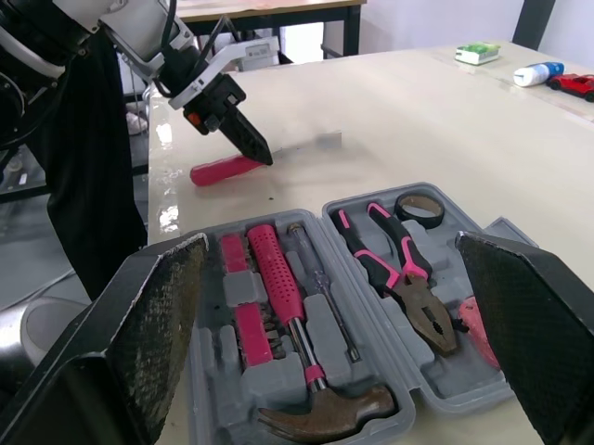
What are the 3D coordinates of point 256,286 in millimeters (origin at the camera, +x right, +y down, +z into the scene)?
(-30, 47, 272)

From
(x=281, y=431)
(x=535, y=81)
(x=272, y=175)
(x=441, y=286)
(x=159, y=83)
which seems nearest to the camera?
(x=281, y=431)

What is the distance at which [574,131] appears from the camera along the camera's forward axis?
1.619ft

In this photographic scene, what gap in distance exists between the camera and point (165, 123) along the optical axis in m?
0.548

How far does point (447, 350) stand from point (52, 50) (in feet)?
1.244

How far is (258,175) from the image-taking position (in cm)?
42.0

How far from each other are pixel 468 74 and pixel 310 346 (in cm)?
66.6

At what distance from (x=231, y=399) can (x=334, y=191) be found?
0.241 m

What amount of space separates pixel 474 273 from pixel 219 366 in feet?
0.592

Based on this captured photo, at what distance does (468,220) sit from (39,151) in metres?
0.824

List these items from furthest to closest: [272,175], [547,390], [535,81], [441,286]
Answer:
[535,81], [272,175], [441,286], [547,390]

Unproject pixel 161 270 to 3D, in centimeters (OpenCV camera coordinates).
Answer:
(-2.6, 0.9, 7.0)

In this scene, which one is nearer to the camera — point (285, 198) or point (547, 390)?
point (547, 390)

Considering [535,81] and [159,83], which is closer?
[159,83]

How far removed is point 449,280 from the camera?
28.0 centimetres

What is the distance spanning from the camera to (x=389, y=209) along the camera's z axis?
34.6 cm

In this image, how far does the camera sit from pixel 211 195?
0.394 m

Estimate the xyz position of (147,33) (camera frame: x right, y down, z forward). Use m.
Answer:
(-0.134, -0.170, 0.321)

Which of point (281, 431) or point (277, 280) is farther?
point (277, 280)

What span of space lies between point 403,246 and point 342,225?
5.6cm

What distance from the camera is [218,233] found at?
321mm

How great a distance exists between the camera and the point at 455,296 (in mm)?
263

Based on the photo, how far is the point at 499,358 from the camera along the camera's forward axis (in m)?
0.082
